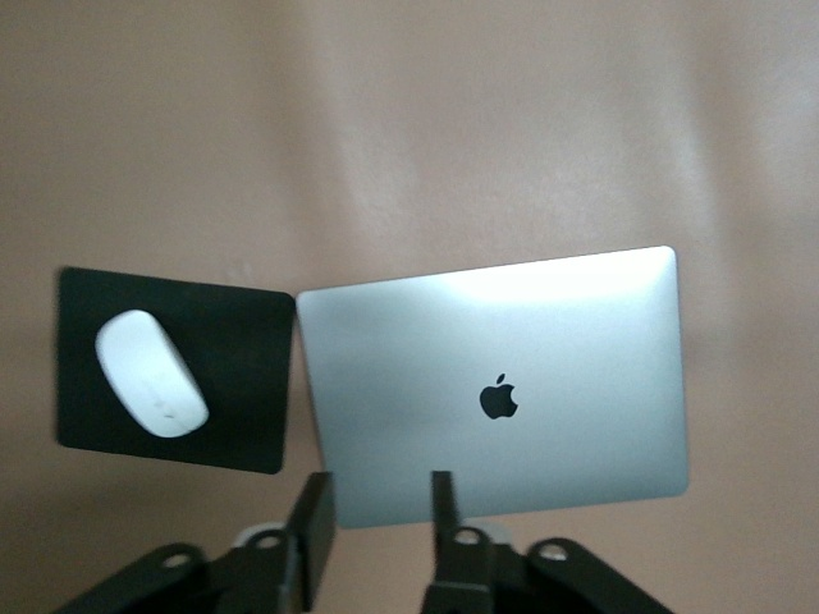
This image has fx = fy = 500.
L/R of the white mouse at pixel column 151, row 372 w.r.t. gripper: Left.
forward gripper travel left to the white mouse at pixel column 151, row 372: 23.6 cm.
